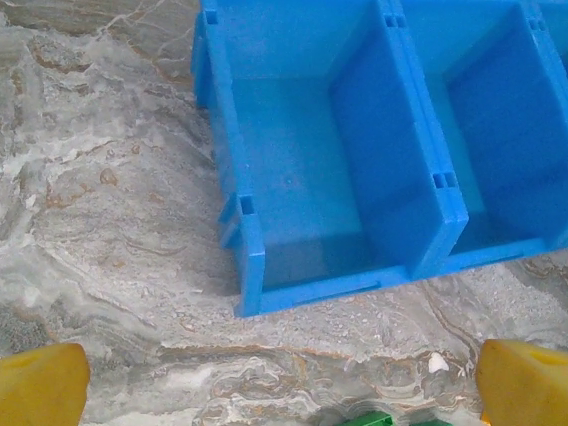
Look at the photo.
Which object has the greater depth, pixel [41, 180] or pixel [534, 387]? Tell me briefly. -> Pixel [41, 180].
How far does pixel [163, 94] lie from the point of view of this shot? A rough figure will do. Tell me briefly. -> Maybe 0.36 m.
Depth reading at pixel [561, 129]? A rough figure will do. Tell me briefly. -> Close to 0.34 m.
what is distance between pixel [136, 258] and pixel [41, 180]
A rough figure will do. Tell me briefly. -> Best guess: 0.10 m.
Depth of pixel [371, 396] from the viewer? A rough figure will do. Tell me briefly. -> Maybe 0.34 m.
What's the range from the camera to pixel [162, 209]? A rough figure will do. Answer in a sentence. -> Pixel [162, 209] sits about 0.34 m away.
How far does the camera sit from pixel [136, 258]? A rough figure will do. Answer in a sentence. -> It's roughly 0.32 m from the lens.
